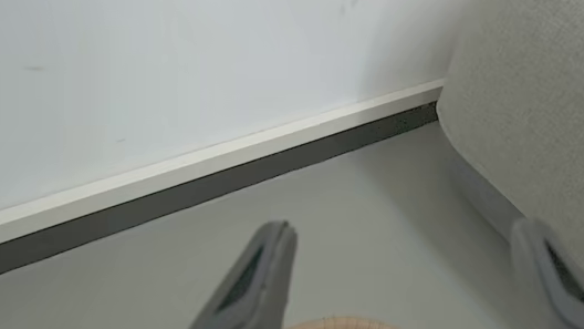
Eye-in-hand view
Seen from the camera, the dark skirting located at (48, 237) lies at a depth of 0.541 metres.
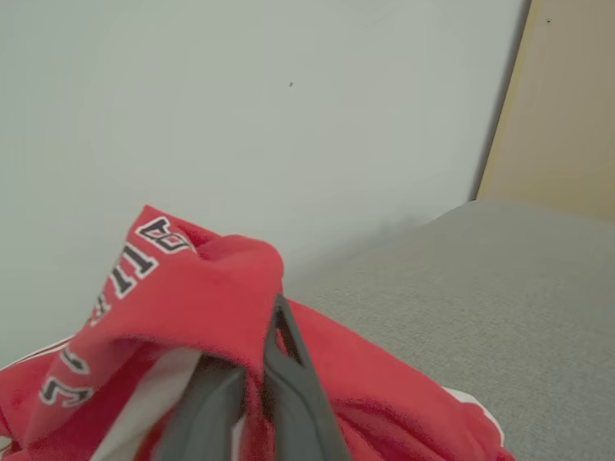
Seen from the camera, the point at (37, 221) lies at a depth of 0.308 metres.
